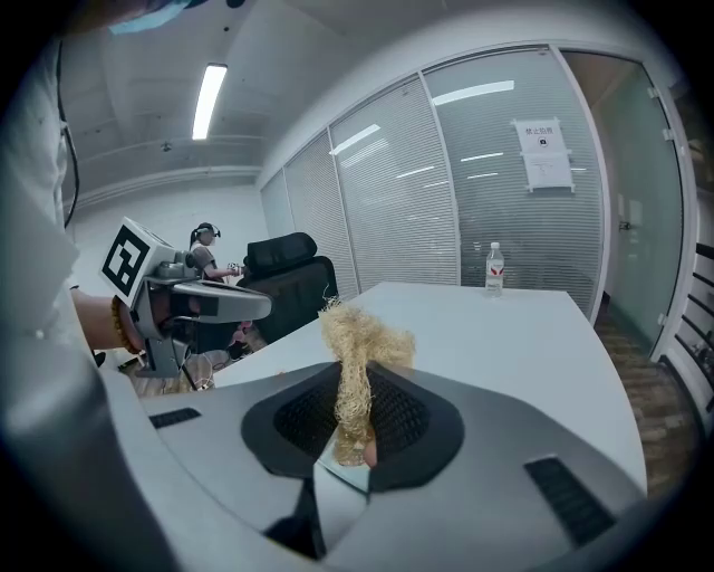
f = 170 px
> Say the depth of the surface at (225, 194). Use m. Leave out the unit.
2.46
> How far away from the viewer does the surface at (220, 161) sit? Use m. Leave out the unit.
2.06
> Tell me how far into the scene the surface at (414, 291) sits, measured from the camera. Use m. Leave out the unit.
0.84
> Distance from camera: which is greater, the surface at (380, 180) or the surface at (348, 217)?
surface at (348, 217)
